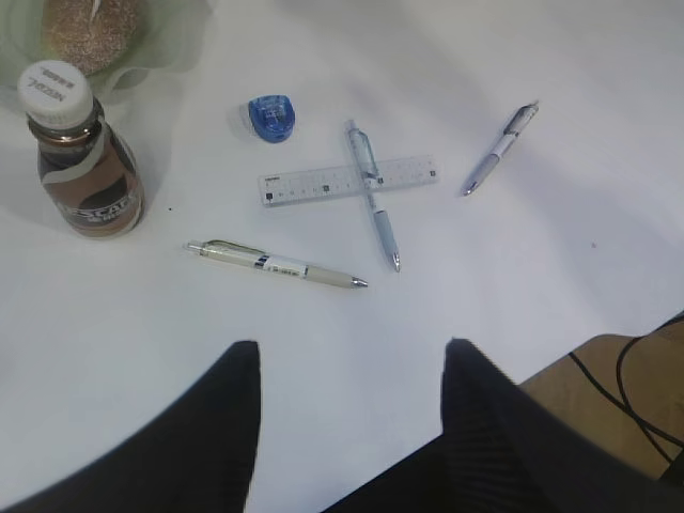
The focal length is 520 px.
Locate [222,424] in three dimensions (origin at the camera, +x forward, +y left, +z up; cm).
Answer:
(8.7, 2.0, -3.0)

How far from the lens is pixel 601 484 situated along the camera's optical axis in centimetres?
6.7

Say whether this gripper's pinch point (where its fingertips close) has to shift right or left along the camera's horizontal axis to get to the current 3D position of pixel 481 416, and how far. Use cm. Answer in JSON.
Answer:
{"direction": "right", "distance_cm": 2.2}

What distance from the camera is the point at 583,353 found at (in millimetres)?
481

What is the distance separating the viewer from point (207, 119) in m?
0.457

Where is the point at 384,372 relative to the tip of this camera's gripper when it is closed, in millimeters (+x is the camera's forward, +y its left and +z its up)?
(304, -31, -76)

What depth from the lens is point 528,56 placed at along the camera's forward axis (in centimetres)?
57.7

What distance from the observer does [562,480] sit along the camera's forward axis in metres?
0.068

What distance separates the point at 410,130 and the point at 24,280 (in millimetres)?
347

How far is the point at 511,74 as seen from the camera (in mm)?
563

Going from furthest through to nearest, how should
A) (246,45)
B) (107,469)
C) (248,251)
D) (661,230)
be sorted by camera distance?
(661,230) → (246,45) → (248,251) → (107,469)

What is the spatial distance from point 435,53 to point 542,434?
0.519 meters

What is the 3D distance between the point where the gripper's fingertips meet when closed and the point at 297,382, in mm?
297

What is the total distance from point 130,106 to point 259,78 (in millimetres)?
114

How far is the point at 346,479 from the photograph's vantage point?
1.286 feet

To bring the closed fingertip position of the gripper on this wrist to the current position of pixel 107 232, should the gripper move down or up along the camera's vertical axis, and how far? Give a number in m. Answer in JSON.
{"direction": "up", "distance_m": 0.036}

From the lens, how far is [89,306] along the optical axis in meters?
0.385

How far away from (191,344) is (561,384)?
32.0 centimetres

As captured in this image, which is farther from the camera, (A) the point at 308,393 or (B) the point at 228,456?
(A) the point at 308,393

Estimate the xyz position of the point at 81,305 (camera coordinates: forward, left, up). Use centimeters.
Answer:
(38.4, 18.9, -4.8)

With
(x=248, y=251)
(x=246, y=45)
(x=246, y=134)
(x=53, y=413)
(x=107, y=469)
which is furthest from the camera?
(x=246, y=45)

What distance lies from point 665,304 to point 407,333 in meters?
0.271

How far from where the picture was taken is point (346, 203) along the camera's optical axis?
464 mm

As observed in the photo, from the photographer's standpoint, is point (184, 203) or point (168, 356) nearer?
point (168, 356)

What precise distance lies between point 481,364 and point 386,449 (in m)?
0.331

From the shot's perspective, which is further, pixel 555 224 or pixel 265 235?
pixel 555 224

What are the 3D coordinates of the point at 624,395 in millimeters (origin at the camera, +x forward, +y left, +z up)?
(487, -259, -144)
